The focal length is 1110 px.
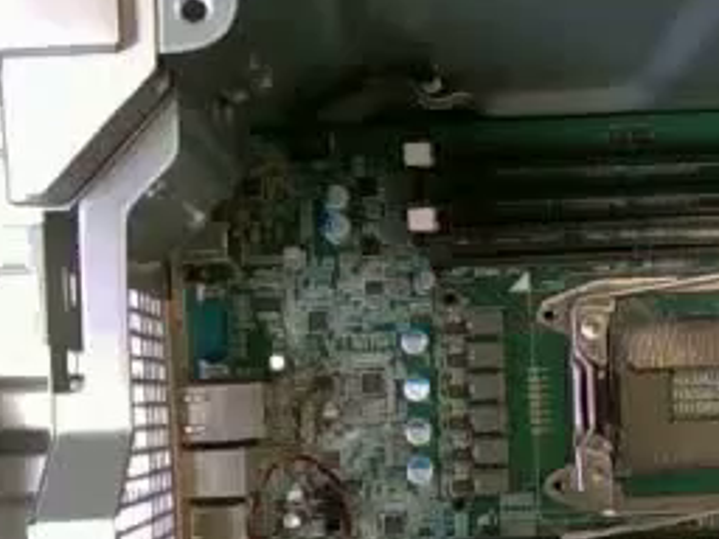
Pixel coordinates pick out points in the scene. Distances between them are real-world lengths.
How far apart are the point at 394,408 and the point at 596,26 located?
14.1 centimetres

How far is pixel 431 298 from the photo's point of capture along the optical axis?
14.18 inches

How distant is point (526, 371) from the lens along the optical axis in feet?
1.167

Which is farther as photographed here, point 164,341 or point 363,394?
point 363,394

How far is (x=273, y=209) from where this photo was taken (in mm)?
368

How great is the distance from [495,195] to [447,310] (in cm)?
4.0

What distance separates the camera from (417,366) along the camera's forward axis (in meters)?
0.358

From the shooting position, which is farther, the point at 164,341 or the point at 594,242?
the point at 594,242

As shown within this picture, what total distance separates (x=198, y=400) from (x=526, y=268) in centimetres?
11.3

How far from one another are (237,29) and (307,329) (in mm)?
150

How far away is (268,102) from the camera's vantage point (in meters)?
0.324

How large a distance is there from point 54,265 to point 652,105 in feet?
0.684

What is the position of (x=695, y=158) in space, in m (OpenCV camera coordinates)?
(0.108, -0.035, 0.359)

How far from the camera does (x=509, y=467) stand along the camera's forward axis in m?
0.352

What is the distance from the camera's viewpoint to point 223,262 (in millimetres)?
363

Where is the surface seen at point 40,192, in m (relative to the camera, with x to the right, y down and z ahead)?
(-0.061, -0.014, 0.222)

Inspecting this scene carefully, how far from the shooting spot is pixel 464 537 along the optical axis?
0.350m

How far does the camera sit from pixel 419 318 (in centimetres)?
36.0

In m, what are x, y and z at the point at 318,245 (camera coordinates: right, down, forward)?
(-0.013, -0.007, 0.365)

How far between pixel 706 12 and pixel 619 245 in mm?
113
